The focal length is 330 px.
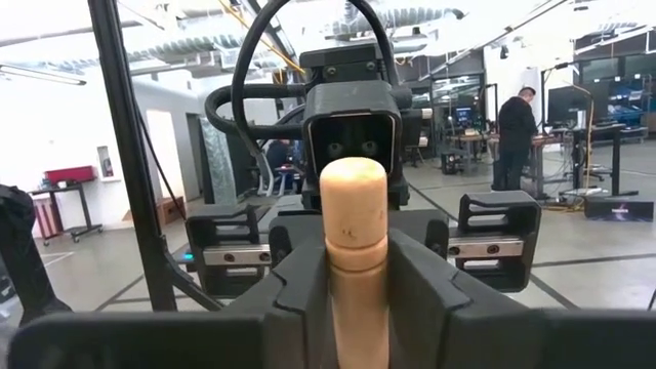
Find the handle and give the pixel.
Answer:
(353, 246)

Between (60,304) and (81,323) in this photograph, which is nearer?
(81,323)

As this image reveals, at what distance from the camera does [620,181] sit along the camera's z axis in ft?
14.127

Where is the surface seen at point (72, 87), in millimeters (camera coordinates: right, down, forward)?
(-3989, -1561, 5187)

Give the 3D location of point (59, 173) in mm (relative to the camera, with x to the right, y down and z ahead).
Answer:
(-4132, -199, 5124)

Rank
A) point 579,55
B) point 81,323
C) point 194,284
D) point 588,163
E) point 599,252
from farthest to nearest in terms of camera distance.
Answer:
point 579,55
point 588,163
point 599,252
point 194,284
point 81,323

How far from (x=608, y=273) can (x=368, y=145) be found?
3.284 metres

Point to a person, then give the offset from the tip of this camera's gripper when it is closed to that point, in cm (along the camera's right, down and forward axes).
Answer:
(517, 129), offset (255.5, -77.8, 429.4)

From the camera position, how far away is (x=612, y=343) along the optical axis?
35 millimetres

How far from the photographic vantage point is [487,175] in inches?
238.68

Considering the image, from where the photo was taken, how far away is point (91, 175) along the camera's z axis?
5.327m

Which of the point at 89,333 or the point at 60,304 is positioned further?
the point at 60,304

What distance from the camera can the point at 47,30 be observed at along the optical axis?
4.348 metres

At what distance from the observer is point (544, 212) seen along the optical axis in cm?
406.0

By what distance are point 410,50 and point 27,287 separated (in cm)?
577.5

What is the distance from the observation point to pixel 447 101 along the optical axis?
596.7 cm

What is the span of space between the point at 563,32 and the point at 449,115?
2057 mm

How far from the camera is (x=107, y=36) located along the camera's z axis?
0.565 metres

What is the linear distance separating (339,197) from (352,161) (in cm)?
1.1
